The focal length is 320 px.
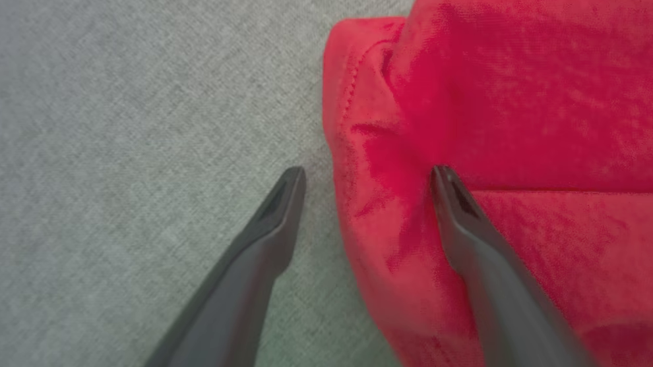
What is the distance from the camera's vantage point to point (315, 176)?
108 millimetres

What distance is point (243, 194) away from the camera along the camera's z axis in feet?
0.36

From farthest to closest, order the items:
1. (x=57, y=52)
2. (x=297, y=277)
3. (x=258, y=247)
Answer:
(x=57, y=52) → (x=297, y=277) → (x=258, y=247)

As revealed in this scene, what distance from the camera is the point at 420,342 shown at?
94 millimetres

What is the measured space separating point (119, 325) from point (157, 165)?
0.05m

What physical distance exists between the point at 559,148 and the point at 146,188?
0.428 ft

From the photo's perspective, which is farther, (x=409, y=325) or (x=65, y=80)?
(x=65, y=80)

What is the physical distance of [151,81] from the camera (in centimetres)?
12.0

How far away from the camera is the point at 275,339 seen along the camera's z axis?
0.11 meters

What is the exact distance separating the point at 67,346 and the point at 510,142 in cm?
15.5

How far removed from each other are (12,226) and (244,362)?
0.11 metres

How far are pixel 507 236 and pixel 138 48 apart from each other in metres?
0.14

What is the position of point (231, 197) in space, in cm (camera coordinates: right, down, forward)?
(-3.2, 0.4, 11.1)

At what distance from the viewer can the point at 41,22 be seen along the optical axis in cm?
13.2

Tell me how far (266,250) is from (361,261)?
28 millimetres

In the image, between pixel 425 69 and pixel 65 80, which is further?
pixel 65 80

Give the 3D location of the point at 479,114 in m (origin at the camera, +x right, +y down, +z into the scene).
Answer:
(0.043, -0.019, 0.086)

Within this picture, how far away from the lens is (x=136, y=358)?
111 millimetres

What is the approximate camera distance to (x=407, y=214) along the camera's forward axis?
91 millimetres

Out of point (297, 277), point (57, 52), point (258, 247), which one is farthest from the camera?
point (57, 52)

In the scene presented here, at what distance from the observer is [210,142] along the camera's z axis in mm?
114

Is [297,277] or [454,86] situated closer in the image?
[454,86]

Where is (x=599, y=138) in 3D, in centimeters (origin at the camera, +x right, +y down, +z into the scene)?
(7.8, -1.2, 8.3)
